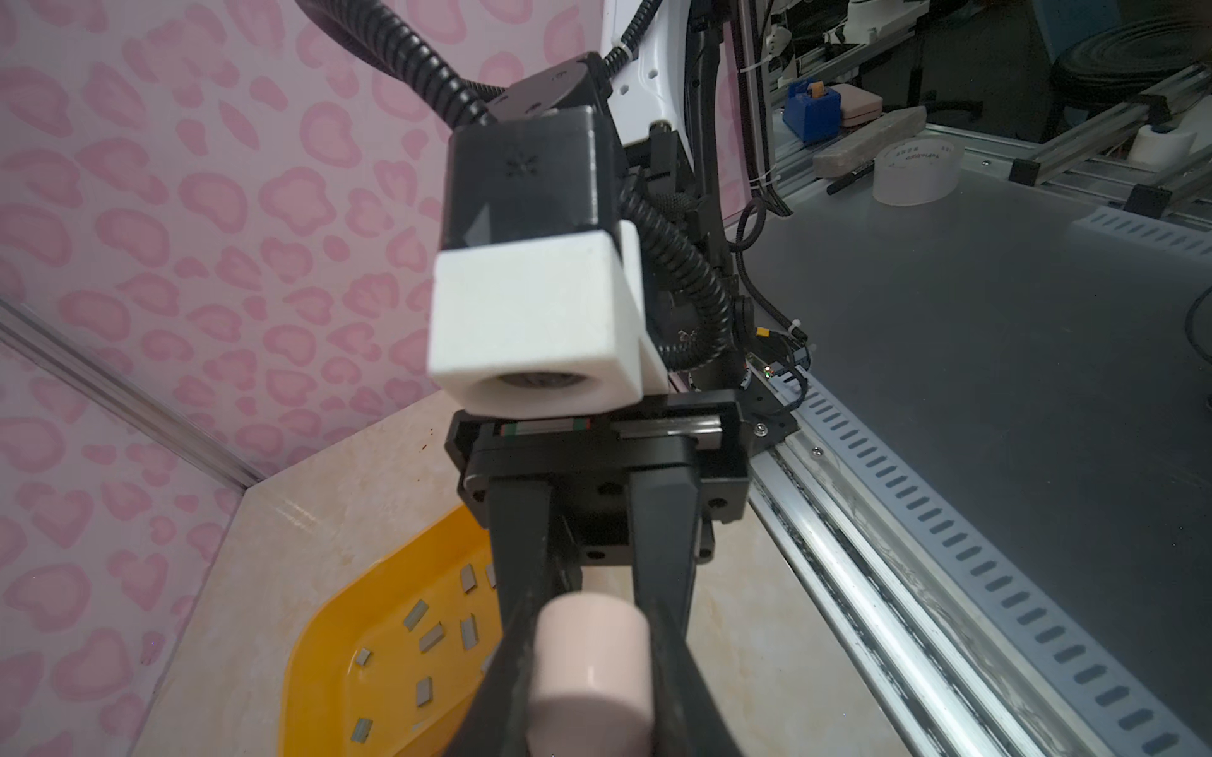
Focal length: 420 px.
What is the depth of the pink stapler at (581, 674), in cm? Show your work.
Actual span: about 2.0 cm
Edge pixels: (530, 674), (651, 674)
Span in the image = 651 - 530 = 121 px
Depth = focal length * actual span / span in the image = 420 * 2.0 / 121 = 6.9 cm
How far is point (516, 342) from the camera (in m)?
0.068
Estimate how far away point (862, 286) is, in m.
0.531
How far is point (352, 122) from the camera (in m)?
0.545
